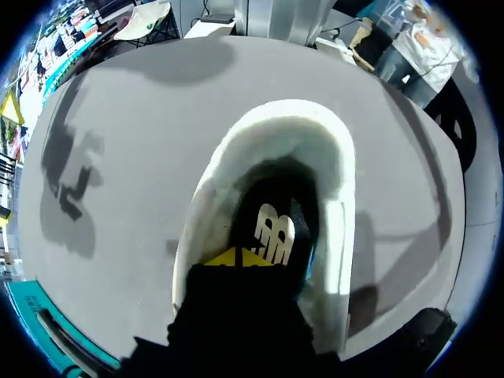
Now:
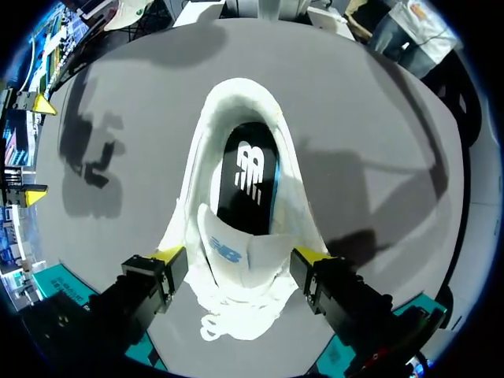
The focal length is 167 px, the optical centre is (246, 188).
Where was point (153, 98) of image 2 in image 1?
[141, 119]
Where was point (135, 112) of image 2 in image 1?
[119, 133]
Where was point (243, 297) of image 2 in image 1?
out of view
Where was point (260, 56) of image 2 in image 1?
[276, 81]
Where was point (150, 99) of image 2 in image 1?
[137, 120]
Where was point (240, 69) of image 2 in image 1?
[252, 95]
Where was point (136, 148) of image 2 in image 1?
[115, 181]
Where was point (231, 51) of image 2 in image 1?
[242, 72]
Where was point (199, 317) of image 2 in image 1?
hidden
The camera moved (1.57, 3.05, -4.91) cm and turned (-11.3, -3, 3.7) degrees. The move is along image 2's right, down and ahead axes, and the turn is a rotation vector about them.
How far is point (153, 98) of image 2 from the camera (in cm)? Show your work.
Match in image 1: (141, 119)
Lens distortion: too large to triangulate
Depth by eye ≈ 20.5 cm
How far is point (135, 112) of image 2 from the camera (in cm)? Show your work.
Match in image 1: (119, 133)
Lens distortion: too large to triangulate
Depth by eye ≈ 20.6 cm
